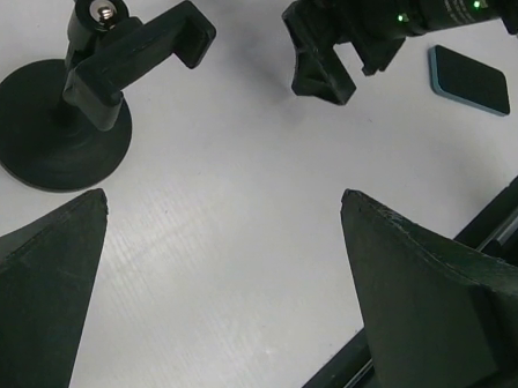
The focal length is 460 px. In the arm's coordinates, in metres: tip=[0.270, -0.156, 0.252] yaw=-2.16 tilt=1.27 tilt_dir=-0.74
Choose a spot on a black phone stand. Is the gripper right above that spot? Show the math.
Black phone stand: at (59, 126)
Spot straight below the gripper: (93, 264)
Error right in the image ~ -0.039 m
Error up in the image ~ 0.101 m
Image right, in the arm's axes = (cos(yaw), sin(yaw)) = (cos(-2.16), sin(-2.16)) = (-0.556, -0.831)
Image up, in the arm's axes = (-sin(yaw), cos(yaw)) = (0.831, -0.556)
Move = error right * image right + error up * image up = -0.039 * (-0.556, -0.831) + 0.101 * (0.831, -0.556) = (0.106, -0.024) m
New position = tip + move = (0.270, -0.156) + (0.106, -0.024) = (0.376, -0.180) m
Distance to move = sqrt(0.106**2 + (-0.024)**2) = 0.109 m
Lined up (within 0.02 m)? 0.109 >= 0.02, so no
